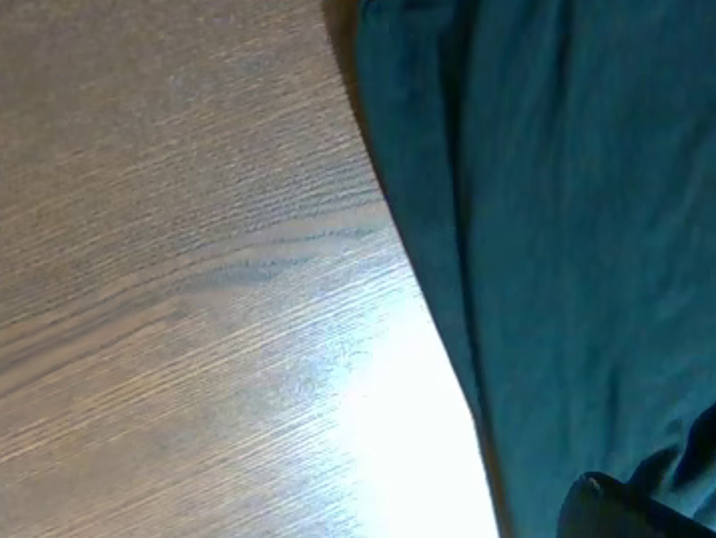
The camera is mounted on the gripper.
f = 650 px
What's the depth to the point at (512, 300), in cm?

33.2 centimeters.

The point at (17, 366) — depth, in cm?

Looks like 26.3 centimeters.

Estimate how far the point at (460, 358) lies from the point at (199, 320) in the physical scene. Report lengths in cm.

Roughly 13.2 centimeters in a straight line.

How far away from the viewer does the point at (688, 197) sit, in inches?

It's roughly 14.0 inches from the lens.

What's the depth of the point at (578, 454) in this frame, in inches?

Maybe 14.4 inches.

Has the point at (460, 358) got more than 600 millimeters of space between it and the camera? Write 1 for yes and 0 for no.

0

